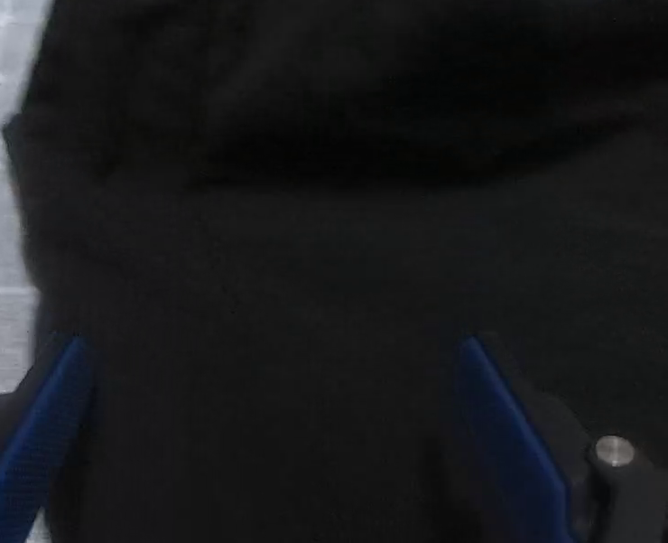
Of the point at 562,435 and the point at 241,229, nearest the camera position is the point at 562,435.
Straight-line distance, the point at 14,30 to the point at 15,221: 15.1cm.
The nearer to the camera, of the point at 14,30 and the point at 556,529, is the point at 556,529.
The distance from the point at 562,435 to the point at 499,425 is 1.5cm.
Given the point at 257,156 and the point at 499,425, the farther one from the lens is the point at 257,156.
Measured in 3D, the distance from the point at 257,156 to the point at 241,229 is 3.2cm.
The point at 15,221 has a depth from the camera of 18.6cm.
